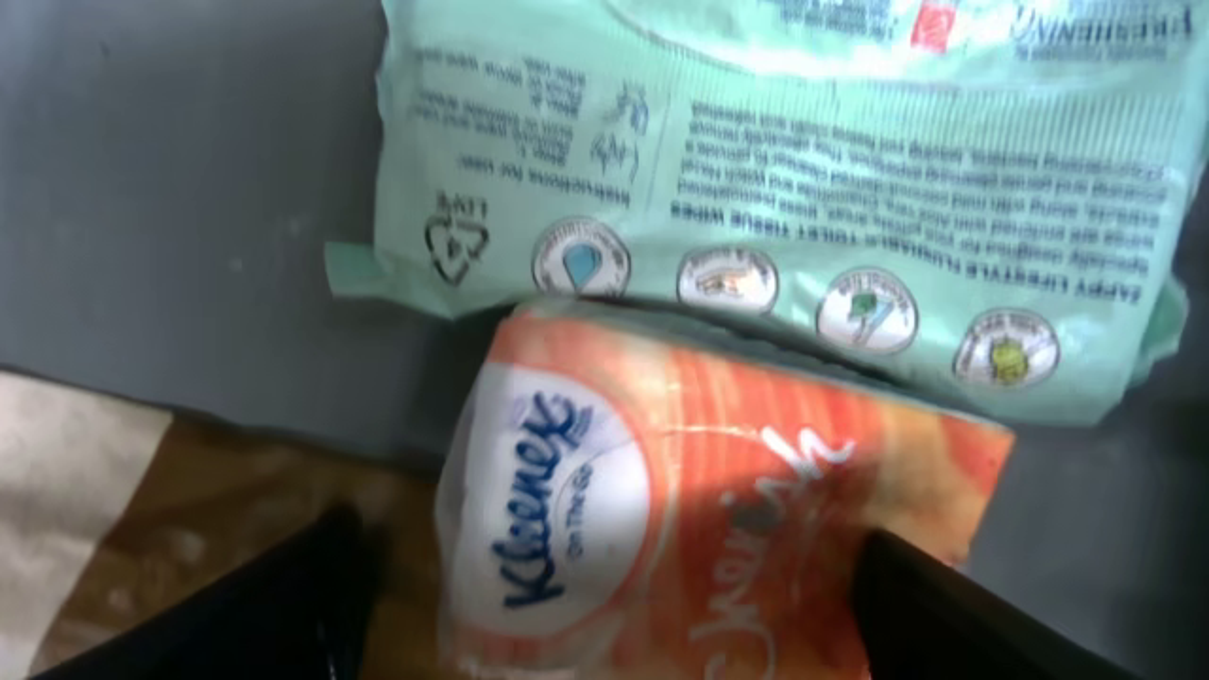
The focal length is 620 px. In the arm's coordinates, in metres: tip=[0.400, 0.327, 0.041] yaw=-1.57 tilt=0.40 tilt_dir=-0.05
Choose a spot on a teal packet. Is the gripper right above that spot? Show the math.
Teal packet: pixel (888, 176)
Going straight down, the gripper lands at: (600, 558)
Error right in the image ≈ 0.038 m
Error up in the image ≈ 0.058 m
Image right, in the arm's axes = (cos(yaw), sin(yaw)) = (cos(-1.57), sin(-1.57)) = (0.001, -1.000)
Image up, in the arm's axes = (-sin(yaw), cos(yaw)) = (1.000, 0.001)
Move = error right × image right + error up × image up = 0.038 × (0.001, -1.000) + 0.058 × (1.000, 0.001) = (0.058, -0.038) m
Goal = tip + move = (0.400, 0.327) + (0.058, -0.038) = (0.458, 0.289) m
Distance to move = √(0.058² + (-0.038)²) = 0.069 m
Lined up (within 0.02 m)? 0.069 ≥ 0.02, so no
